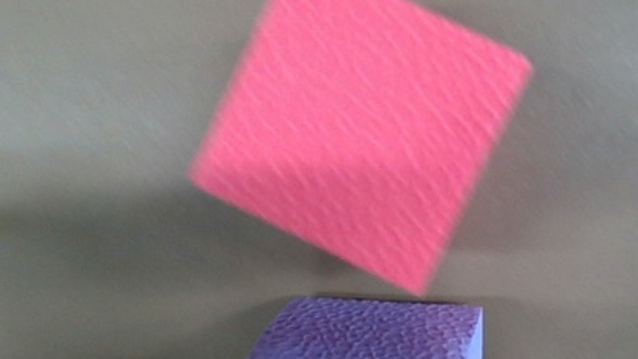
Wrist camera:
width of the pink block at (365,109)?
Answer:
6.1 cm
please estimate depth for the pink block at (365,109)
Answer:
13.6 cm
